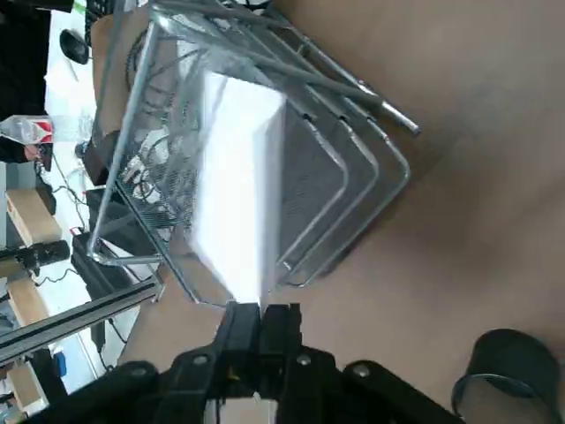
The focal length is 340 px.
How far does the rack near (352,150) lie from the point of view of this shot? 31.9 centimeters
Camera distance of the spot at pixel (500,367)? 32.2 centimeters
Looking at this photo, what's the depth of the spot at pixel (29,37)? 135.0 centimeters
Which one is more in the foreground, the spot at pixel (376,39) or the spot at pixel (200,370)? the spot at pixel (200,370)
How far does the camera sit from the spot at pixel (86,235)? 103.3 centimeters
